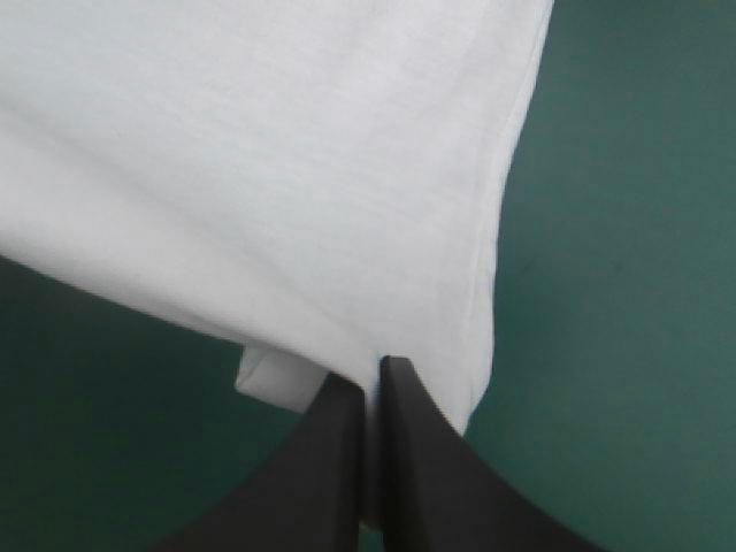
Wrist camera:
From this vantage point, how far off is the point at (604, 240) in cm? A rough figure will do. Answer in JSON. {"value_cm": 25}
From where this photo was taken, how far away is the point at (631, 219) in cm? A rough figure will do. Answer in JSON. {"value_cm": 25}
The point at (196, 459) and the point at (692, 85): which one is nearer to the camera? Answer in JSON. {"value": "point at (692, 85)"}
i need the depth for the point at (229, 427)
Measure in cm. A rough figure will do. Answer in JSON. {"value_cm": 28}
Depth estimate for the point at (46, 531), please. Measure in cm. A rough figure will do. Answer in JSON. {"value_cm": 29}
